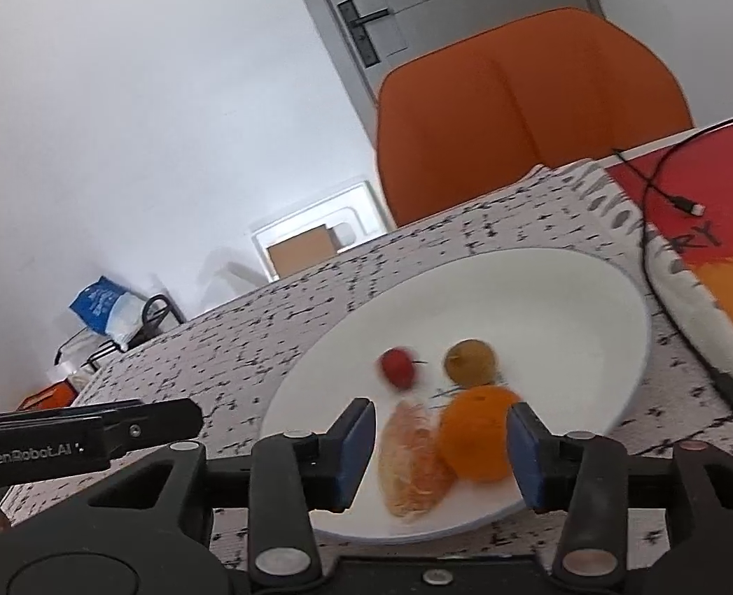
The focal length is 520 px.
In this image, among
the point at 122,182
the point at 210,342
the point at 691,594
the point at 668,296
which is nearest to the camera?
the point at 691,594

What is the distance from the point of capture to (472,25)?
1375 mm

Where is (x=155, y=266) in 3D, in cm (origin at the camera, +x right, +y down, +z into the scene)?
(-80.8, -11.5, 187.2)

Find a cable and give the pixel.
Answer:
(646, 261)

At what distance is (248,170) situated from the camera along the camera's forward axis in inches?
65.85

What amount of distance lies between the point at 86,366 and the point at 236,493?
7.185 ft

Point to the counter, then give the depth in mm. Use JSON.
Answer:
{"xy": [199, 343], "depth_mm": 505}

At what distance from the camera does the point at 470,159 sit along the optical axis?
2.240ft

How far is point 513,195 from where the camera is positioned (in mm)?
449

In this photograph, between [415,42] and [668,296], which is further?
[415,42]

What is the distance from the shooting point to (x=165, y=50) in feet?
4.93

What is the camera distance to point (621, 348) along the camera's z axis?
19.4 centimetres

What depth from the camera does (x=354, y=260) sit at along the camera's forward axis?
49.2cm

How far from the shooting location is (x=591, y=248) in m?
0.31

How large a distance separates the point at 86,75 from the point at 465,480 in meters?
1.93

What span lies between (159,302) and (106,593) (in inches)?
77.58

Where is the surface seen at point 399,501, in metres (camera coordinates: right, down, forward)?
(0.011, 0.080, 0.194)

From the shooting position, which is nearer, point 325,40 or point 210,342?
point 210,342

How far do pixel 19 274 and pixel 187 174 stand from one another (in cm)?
102.9
